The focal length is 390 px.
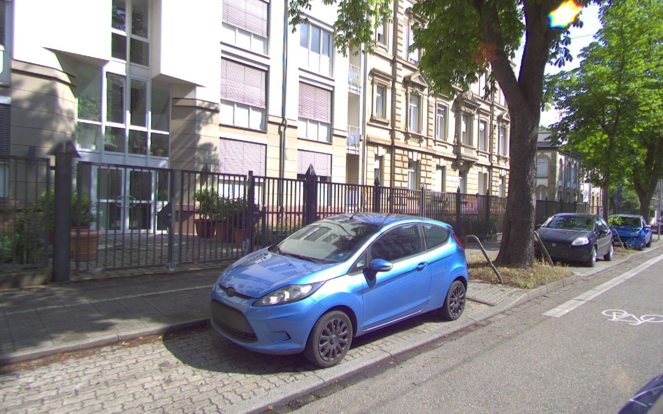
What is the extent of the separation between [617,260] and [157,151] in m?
15.9

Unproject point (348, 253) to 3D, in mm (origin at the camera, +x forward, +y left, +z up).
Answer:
(4613, -195, -523)

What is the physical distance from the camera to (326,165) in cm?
1855

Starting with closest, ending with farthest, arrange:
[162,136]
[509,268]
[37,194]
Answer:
[37,194] < [509,268] < [162,136]

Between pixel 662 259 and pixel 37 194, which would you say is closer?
pixel 37 194

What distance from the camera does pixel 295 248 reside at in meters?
5.00

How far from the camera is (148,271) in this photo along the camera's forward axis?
7524 mm

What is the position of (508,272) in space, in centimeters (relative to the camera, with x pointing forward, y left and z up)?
(822, -371, -133)

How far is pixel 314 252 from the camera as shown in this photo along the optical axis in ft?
15.6

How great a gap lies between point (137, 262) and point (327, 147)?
11.6 meters

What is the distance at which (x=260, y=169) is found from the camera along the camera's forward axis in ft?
52.4

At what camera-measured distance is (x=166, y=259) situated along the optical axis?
8.01 meters

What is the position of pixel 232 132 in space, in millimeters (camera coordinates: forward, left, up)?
(15007, 3811, 2745)

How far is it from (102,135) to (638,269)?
17.2 m

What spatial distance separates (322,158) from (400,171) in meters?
5.67

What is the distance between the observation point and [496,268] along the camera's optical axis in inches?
333

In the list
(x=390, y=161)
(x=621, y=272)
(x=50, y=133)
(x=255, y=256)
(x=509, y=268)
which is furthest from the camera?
(x=390, y=161)

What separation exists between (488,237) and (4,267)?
16184 millimetres

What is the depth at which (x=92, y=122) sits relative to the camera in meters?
12.3

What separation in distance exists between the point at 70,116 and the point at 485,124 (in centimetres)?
2716

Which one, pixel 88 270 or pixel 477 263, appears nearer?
pixel 88 270

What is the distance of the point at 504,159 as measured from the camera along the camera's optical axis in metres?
32.0
